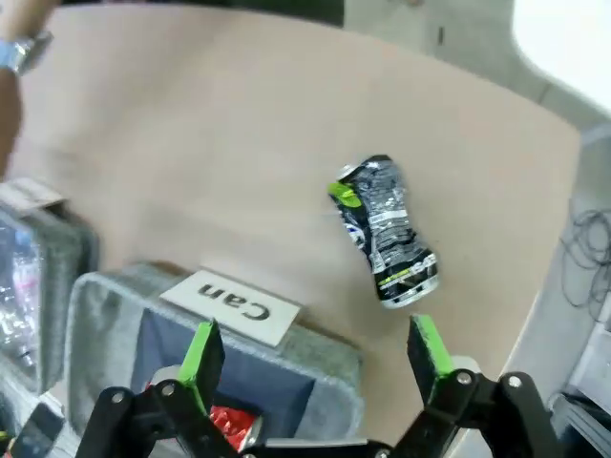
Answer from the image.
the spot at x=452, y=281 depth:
30.9cm
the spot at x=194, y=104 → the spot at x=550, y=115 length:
39.0cm
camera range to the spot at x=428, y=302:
31.2cm
